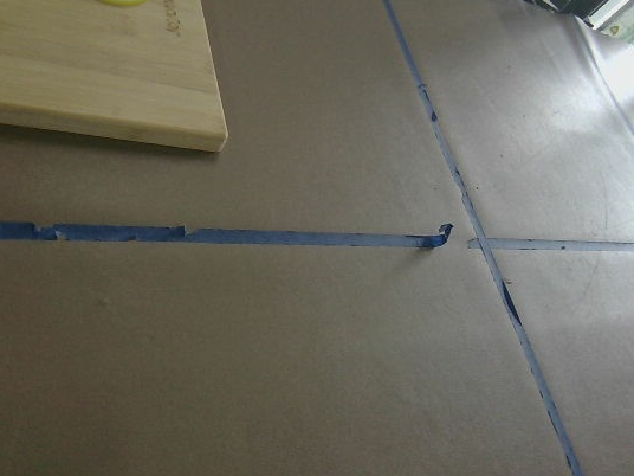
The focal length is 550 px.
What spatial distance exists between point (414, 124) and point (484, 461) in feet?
0.966

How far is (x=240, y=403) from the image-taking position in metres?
0.299

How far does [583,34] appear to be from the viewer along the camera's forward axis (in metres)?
0.873

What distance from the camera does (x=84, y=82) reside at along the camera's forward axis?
1.085ft

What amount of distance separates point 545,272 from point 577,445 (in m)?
0.155

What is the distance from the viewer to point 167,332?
0.298m

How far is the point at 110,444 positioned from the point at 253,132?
0.233 meters

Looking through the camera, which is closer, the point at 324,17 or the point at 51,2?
the point at 51,2

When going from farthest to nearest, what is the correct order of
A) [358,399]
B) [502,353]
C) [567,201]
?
[567,201]
[502,353]
[358,399]

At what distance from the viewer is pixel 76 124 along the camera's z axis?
32.2 cm

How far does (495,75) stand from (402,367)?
0.419 m

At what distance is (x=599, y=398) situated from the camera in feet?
1.495

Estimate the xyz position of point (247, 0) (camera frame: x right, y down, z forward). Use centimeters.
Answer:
(-5.9, -20.3, 47.6)

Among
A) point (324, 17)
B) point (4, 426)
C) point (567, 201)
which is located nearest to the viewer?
point (4, 426)

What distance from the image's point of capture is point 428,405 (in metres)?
0.363

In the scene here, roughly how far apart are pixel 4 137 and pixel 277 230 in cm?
16.8

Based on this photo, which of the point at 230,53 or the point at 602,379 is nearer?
the point at 230,53

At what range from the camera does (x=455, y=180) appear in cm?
50.2

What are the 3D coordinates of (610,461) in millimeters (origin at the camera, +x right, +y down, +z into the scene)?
(230, 175, 425)

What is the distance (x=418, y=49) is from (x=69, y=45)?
1.199 ft

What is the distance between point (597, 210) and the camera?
0.611m

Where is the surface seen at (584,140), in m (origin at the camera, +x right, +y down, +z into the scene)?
(0.332, -0.121, 0.684)

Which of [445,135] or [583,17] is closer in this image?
[445,135]
